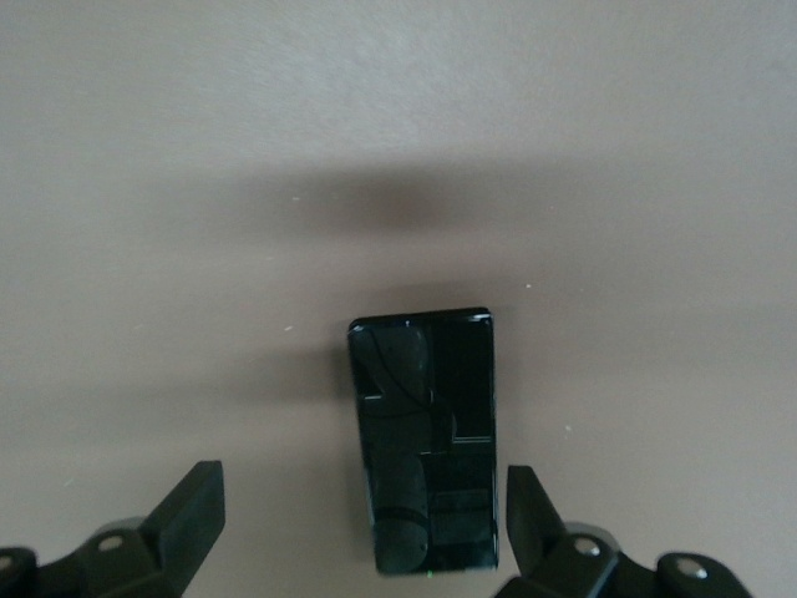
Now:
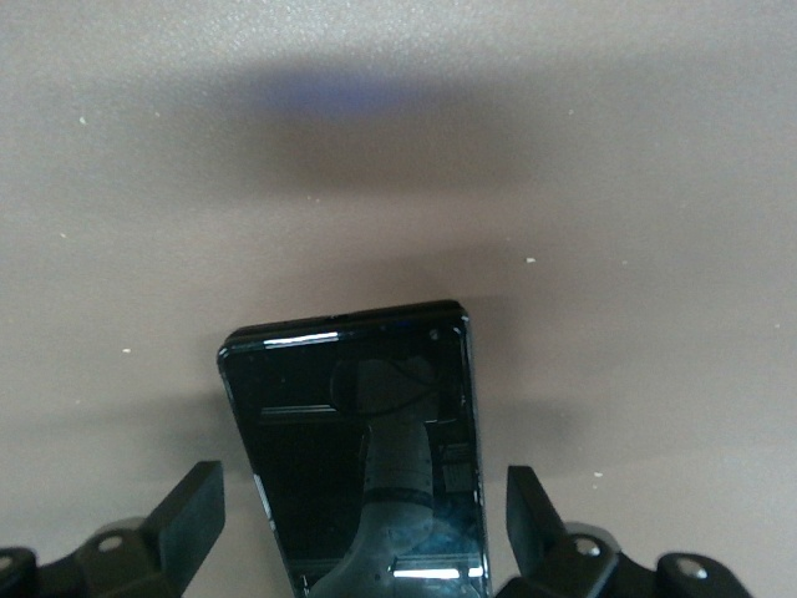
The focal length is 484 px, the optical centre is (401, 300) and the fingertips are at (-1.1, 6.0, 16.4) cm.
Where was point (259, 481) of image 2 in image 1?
[359, 428]
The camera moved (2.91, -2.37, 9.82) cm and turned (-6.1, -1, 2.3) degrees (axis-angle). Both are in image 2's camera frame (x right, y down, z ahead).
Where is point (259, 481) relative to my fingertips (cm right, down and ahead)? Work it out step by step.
In image 1: (359, 428)
Lens distortion: small
Corrected for the turn = (359, 428) rotated by (6.1, 1, -2.3) degrees = (372, 375)
Parallax in x = 372 − 259 = 113 px
Pixels from centre = 372 − 401 = -29 px
Depth = (focal length × move right − pixels from centre × move ahead) / parallax = (484 × 2.91 − (-29) × 9.82) / 113 = (1408.44 − (-284.78)) / 113 = 1693.22 / 113 = 15.0 cm
Right of the camera = (x − centre x) × depth / focal length = (259 − 401) × 15.0 / 484 = -4.4 cm
Down from the camera = (y − centre y) × depth / focal length = (481 − 300) × 15.0 / 484 = 5.6 cm
Offset = (right, down, depth) − fingertips = (-4.4, 5.6, 15.0) − (-1.1, 6.0, 16.4) = (-3.3, -0.4, -1.4) cm
Between the fingers? maybe
